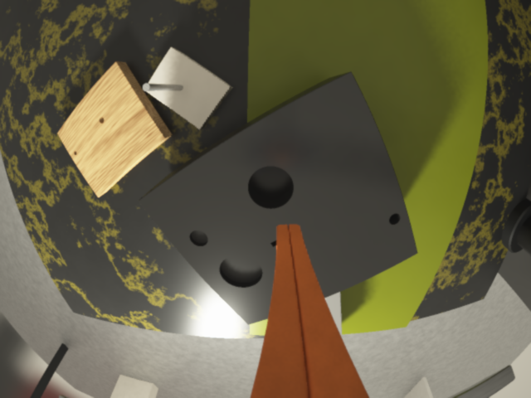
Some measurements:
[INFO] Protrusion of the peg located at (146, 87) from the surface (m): 0.063
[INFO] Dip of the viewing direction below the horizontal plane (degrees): 66
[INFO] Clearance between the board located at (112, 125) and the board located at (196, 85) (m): 0.007
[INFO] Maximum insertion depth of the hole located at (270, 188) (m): 0.019
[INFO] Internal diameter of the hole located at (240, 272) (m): 0.037
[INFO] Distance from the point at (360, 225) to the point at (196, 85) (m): 0.180
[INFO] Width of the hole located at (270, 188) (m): 0.032
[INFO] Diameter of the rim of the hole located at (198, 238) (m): 0.015
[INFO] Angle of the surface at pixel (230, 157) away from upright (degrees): 90
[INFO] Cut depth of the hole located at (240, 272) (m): 0.006
